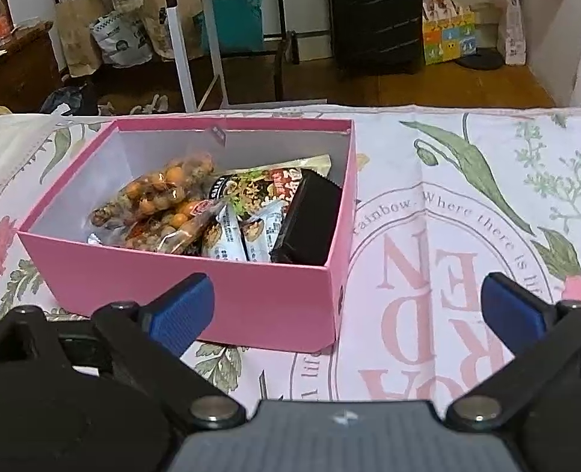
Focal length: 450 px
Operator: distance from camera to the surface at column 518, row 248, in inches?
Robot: roughly 16.5 in
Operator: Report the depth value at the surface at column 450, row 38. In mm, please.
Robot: roughly 1664 mm
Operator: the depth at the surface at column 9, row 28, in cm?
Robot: roughly 103.5 cm
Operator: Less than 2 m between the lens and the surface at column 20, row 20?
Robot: yes
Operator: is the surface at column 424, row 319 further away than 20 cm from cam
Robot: yes
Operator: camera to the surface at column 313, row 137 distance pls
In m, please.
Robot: roughly 0.458 m
